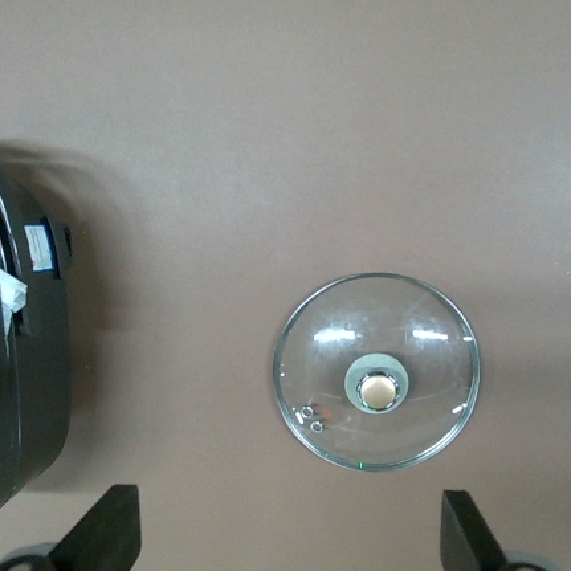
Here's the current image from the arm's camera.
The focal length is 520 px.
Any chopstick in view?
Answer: No.
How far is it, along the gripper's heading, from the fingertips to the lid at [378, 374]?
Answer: Looking down the gripper's axis, the fingertips are behind the lid at [378, 374] by 15.3 inches.
